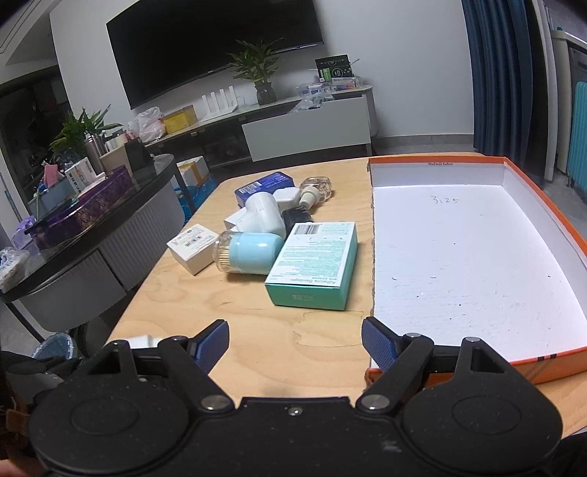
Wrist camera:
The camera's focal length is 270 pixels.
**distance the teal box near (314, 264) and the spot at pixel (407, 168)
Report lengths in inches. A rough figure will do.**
~9in.

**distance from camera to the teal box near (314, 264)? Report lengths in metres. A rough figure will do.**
~0.24m.

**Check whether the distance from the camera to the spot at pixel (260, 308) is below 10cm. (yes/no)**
No.

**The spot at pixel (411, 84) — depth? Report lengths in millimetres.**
~1327mm.

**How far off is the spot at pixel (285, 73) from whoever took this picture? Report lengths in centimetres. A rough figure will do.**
~140cm.

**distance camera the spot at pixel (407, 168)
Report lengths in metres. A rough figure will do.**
~0.37m.

